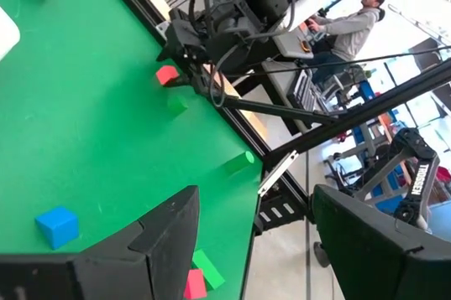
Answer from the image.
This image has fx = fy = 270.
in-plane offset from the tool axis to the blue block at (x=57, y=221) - left 19.5 centimeters; down 11.3 centimeters
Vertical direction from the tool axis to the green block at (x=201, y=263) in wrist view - down
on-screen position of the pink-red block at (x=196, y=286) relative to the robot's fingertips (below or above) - below
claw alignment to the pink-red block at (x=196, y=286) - left 5.8 centimeters; down 25.3 centimeters
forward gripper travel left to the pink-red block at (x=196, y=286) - 20.0 centimeters
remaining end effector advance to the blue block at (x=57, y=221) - 15.1 centimeters
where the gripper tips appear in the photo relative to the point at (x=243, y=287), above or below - above
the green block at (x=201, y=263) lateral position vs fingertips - left 5.3 centimeters
